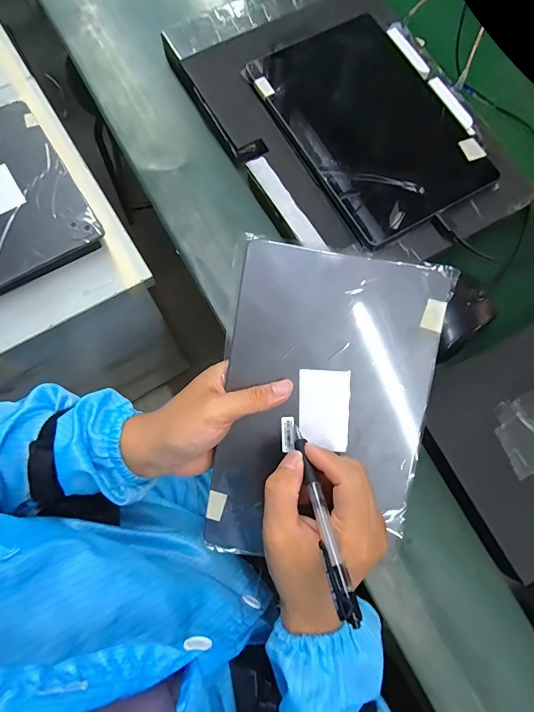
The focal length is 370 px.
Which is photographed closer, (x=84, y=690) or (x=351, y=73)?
(x=84, y=690)

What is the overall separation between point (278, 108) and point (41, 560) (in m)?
0.454

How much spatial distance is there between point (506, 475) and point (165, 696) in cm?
32.0

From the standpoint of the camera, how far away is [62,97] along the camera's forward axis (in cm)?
120.3

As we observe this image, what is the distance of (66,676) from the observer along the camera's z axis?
191 mm

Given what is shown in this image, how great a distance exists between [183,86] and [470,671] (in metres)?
0.647

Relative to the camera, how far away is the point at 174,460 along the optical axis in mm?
296

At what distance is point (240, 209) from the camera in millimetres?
412

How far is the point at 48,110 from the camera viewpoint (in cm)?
54.8

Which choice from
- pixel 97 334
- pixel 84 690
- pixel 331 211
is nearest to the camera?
pixel 84 690

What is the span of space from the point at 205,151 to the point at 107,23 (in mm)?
230

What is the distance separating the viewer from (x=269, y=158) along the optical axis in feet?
1.315

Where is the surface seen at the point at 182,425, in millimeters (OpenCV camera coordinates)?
(-63, 52, 279)

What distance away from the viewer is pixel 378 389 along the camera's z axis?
31.3 cm

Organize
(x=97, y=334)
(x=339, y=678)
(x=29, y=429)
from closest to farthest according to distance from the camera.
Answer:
(x=339, y=678), (x=29, y=429), (x=97, y=334)

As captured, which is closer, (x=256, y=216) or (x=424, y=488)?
(x=424, y=488)

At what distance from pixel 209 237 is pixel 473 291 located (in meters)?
0.276

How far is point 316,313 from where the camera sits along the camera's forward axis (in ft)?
0.997

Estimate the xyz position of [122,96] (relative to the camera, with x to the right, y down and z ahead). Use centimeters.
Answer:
(-17.1, -30.7, 44.2)

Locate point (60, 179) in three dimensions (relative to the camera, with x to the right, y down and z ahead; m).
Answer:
(-0.282, -0.240, 0.510)

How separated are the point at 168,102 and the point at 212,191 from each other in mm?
123

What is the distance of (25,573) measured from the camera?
20.7cm

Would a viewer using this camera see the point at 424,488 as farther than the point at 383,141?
No
